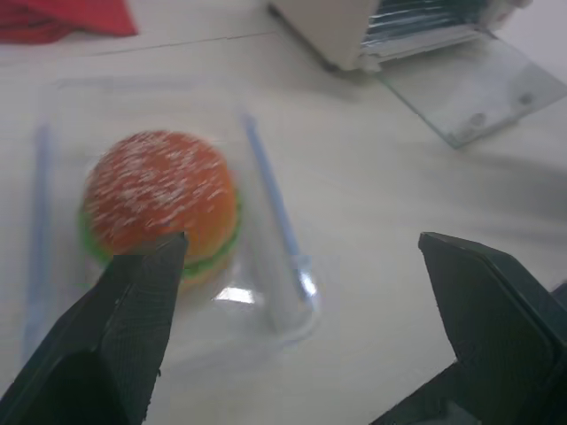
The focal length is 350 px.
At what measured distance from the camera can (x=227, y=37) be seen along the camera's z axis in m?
0.369

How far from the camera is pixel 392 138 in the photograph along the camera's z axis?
0.325m

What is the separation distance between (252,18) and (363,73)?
0.471 ft

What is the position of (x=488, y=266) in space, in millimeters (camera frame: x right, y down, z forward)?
(42, 11, 72)

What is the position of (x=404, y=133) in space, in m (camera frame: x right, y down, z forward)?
(0.115, -0.077, 0.332)

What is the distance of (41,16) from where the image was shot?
1.102 feet

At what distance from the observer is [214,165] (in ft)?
0.676

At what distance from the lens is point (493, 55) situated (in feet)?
1.380

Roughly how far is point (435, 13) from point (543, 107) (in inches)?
6.37

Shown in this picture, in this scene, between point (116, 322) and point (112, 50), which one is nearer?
point (116, 322)

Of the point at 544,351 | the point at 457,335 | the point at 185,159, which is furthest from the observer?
the point at 185,159

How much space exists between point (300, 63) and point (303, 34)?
0.171ft

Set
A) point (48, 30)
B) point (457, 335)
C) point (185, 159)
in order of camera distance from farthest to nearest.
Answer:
point (48, 30) > point (185, 159) > point (457, 335)

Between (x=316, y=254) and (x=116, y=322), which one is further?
(x=316, y=254)

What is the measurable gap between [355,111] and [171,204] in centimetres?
22.1

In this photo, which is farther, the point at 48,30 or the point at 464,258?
the point at 48,30

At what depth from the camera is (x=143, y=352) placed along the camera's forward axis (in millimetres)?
72

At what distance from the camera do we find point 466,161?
0.323 metres

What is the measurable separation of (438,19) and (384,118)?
168 millimetres

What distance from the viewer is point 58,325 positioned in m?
0.061

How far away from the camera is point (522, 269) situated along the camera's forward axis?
0.229 feet

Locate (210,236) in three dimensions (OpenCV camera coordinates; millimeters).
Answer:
(-41, 13, 195)

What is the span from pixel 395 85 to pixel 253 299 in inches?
10.79
